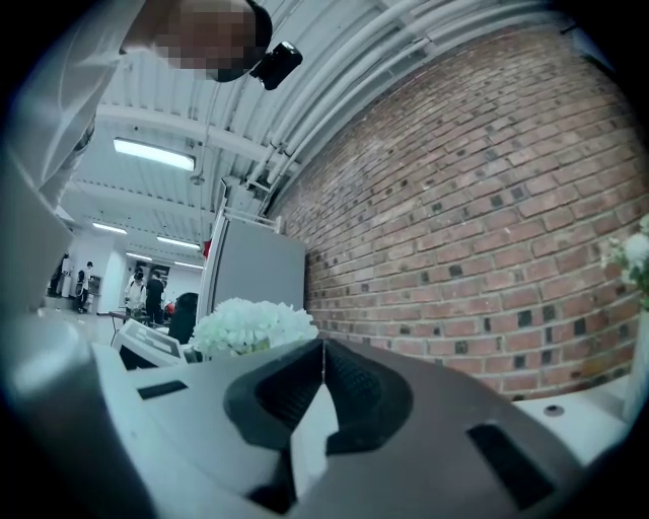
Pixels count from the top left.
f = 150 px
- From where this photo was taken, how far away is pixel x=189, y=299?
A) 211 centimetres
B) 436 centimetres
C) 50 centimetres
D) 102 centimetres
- D)
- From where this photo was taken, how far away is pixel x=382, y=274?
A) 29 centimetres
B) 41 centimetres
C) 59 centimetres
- C)
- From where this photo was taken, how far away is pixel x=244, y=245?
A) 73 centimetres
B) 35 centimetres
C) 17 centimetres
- A)
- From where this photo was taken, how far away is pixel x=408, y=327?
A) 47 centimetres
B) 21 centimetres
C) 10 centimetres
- A)
